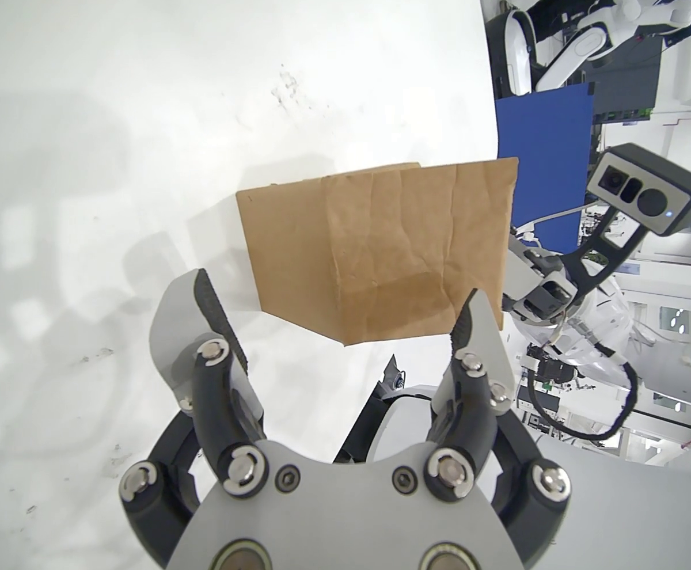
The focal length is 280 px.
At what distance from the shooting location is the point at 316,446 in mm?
258

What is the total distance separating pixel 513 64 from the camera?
168.7 centimetres

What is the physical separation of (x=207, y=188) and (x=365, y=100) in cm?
16.4

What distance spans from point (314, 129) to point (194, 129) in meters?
0.09

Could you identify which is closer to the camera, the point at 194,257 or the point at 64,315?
the point at 64,315

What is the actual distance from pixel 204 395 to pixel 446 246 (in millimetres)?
112

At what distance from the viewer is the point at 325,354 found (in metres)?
0.25

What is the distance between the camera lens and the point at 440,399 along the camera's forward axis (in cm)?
8.9

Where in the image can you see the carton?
(383, 247)

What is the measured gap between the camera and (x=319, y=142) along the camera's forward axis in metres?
0.21

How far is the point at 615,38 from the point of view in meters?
1.38

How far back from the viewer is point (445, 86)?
333mm

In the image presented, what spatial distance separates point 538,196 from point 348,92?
2.774ft

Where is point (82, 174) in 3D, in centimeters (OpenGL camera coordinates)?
(-11.5, 4.9, -11.3)

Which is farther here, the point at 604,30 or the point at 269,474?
the point at 604,30

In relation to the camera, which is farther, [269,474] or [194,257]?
[194,257]

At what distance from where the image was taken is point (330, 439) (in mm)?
272

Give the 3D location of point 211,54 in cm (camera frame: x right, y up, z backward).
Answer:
(-7.3, 12.5, -14.3)
